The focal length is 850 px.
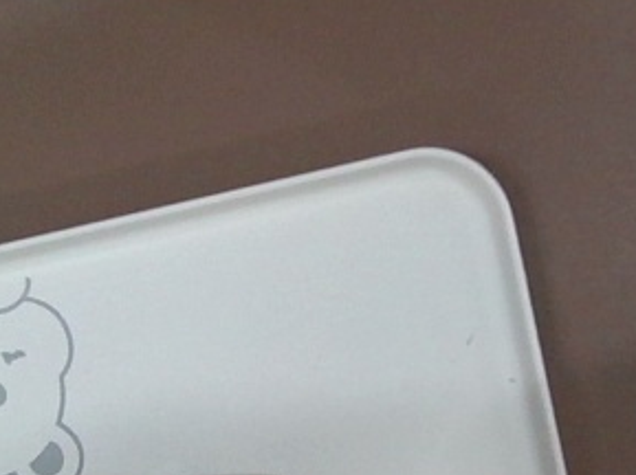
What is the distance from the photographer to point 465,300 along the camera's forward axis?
1.069ft

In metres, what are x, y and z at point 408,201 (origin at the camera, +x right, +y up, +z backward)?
(0.036, 0.014, -0.334)

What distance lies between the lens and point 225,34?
1.175 ft

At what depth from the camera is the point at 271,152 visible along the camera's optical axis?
350 mm

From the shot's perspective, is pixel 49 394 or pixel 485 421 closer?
pixel 485 421

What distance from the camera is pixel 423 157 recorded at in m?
0.326

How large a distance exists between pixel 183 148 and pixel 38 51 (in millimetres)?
74

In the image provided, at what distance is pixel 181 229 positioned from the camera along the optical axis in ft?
1.153

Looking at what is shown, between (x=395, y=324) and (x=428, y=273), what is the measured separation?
2.4 cm

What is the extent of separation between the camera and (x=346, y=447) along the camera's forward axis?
0.330 m

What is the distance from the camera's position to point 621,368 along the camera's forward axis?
314 millimetres

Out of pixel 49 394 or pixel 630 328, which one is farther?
pixel 49 394

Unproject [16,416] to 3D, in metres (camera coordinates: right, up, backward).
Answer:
(-0.123, -0.074, -0.359)

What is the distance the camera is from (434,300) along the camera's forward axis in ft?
1.077

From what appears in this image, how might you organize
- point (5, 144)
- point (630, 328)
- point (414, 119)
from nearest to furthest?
1. point (630, 328)
2. point (414, 119)
3. point (5, 144)

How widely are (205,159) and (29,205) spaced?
0.251 ft

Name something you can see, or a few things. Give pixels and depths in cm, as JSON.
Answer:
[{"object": "tray", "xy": [260, 328], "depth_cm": 34.1}]

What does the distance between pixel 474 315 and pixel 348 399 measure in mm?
59
